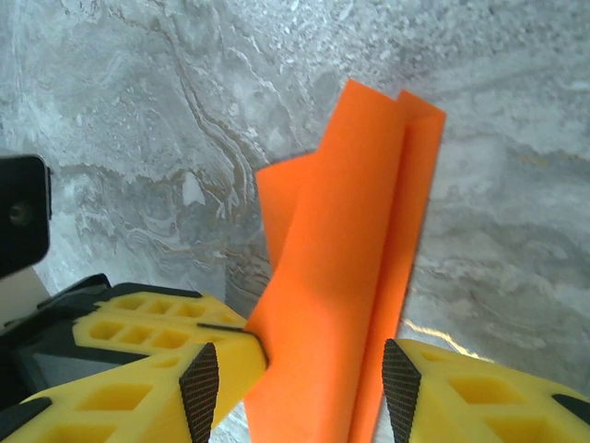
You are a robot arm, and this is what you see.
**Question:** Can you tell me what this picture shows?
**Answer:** Yellow and black gripper fingers are reaching around a folded piece of orange paper that lies on a grey, marble-patterned surface.

**Question:** From the fingertips, how far forward (along the gripper axis) is the paper plane seen at <359, 231>?
**Answer:** About 2.0 centimetres.

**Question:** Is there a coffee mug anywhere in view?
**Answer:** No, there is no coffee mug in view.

**Question:** Sideways, where's the paper plane seen at <359, 231> compared to the fingertips?
**Answer:** 1.7 centimetres right, approximately.

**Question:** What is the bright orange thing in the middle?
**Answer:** It looks like a folded sheet of paper, possibly a paper plane.

